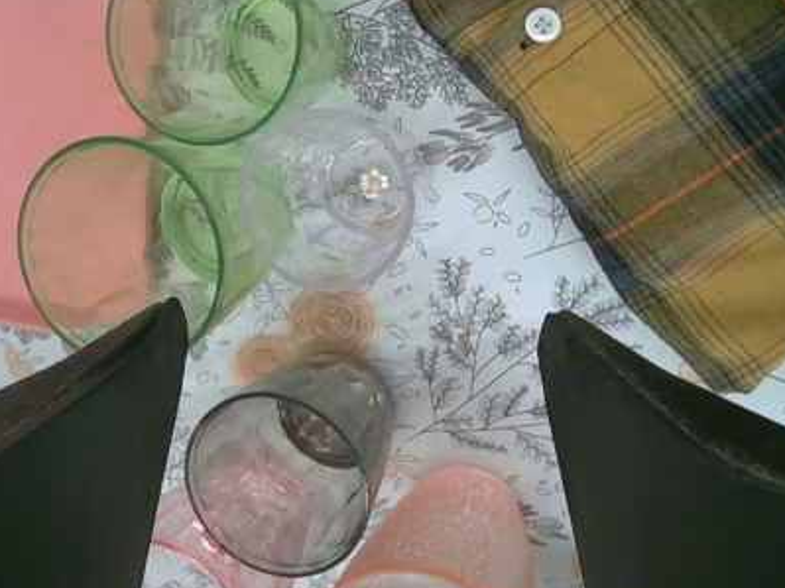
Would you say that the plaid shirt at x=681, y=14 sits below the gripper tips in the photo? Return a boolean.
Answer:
false
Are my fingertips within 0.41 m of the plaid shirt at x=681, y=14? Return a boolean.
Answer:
true
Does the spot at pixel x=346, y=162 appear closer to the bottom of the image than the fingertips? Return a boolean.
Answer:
false
